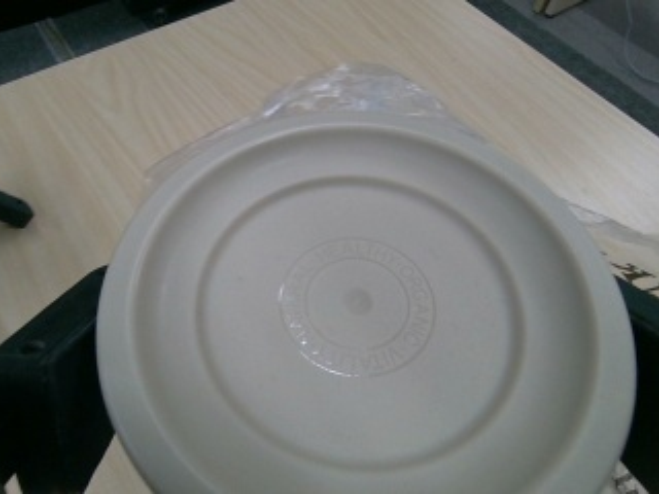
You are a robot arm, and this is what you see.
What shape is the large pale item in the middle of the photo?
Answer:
Round
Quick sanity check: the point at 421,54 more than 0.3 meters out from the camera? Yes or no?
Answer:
yes
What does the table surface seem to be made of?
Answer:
Wood or wood-look laminate
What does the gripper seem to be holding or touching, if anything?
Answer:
A pale plate or lid
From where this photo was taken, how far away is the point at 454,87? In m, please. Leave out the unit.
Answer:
0.394
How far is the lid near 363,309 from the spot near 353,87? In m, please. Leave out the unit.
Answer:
0.137
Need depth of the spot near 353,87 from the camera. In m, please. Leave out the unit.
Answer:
0.185
